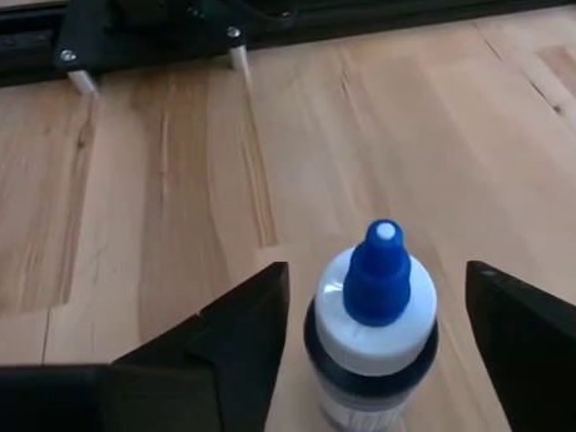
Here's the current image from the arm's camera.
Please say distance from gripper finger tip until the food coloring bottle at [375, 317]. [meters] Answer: Roughly 0.027 meters.
